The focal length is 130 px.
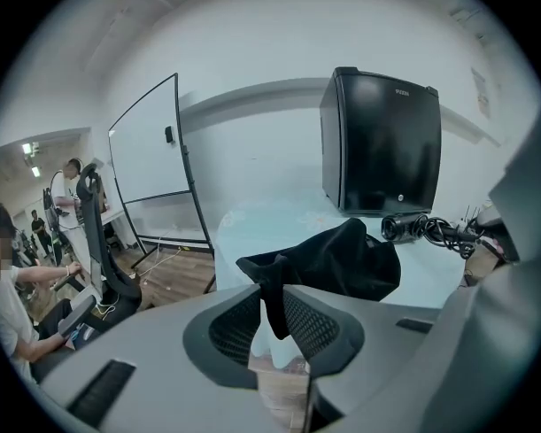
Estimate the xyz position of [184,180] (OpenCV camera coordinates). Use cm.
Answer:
(-61.0, -25.9, 84.4)

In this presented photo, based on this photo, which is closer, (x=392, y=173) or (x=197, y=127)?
(x=392, y=173)

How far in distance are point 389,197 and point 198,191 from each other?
1.402 m

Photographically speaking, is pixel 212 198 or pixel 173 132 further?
pixel 212 198

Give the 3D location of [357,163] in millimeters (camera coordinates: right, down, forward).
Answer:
(257, -159, 341)

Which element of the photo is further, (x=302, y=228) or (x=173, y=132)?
(x=173, y=132)

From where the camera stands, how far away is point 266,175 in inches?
40.79

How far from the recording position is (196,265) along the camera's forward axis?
1349mm

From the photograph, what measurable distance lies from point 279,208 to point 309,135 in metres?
0.656

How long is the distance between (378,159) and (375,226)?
0.203 meters

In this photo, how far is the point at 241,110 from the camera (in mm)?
851

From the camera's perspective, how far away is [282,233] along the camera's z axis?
392 millimetres

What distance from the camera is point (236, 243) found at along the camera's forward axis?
0.375 m

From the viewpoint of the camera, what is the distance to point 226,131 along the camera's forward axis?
93.9 cm

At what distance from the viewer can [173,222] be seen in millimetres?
1443

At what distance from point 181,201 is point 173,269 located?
0.785 metres

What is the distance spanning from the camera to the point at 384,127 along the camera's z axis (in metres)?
0.272
